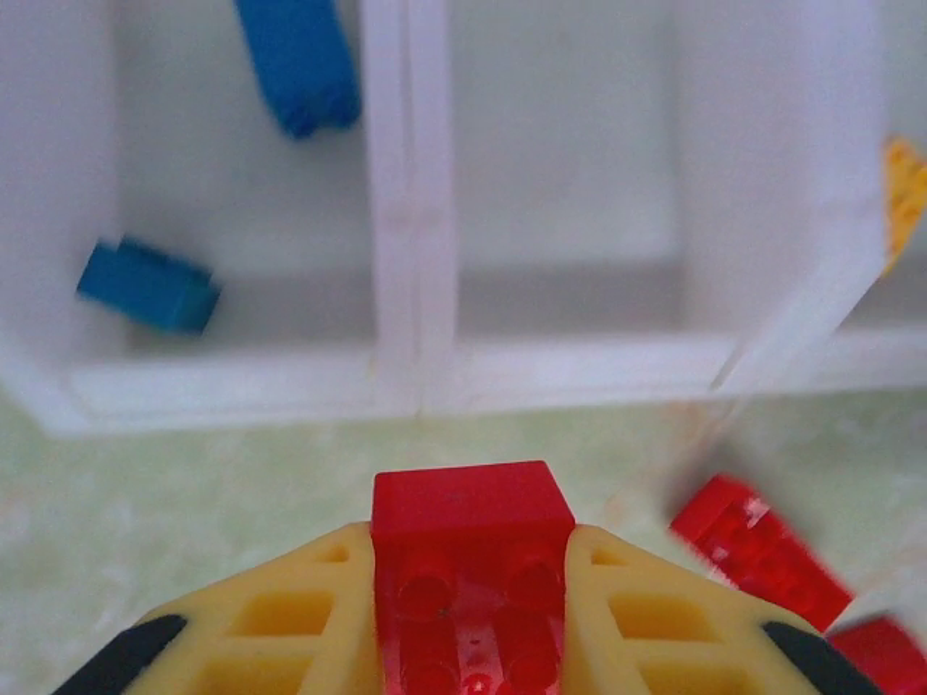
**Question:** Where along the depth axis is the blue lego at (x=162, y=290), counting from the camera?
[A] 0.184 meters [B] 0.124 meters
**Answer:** A

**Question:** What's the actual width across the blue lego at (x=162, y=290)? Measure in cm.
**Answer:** 2.4 centimeters

